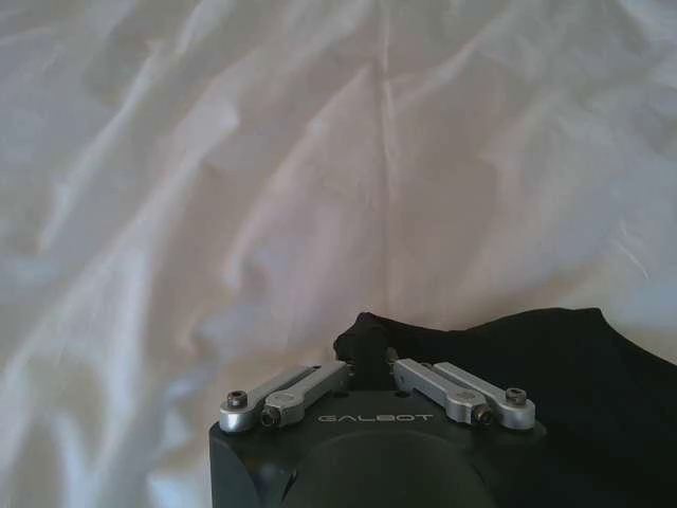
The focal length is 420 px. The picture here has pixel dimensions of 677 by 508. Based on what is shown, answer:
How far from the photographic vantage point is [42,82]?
305 millimetres

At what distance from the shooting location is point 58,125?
0.939ft

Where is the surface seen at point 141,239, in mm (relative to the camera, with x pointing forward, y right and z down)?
(235, -113, -11)

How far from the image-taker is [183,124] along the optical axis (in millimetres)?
301

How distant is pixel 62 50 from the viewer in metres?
0.330

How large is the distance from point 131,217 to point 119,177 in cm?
3.9

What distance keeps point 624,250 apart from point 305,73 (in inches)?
11.12

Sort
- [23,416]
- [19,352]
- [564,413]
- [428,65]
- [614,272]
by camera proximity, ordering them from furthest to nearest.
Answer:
[428,65] → [614,272] → [564,413] → [19,352] → [23,416]

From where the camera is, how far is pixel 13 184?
0.832 feet

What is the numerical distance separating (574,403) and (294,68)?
1.061 feet

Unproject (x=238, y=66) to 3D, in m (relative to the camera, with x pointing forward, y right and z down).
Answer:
(0.352, -0.086, -0.164)

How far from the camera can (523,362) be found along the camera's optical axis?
9.08 inches

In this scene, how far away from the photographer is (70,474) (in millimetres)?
161

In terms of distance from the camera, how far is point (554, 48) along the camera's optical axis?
1.531 feet

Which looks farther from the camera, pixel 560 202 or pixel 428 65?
pixel 428 65

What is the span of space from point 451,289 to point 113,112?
0.881 ft

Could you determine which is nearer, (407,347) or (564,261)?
(407,347)

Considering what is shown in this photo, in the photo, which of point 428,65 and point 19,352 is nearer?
point 19,352

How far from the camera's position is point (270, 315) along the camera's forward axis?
22.1 cm

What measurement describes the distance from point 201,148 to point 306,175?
2.93 inches

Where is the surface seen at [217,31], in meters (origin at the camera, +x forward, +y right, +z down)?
(0.384, -0.114, -0.212)

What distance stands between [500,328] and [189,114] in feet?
0.856

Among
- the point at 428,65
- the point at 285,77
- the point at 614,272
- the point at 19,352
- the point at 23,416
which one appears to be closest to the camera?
the point at 23,416
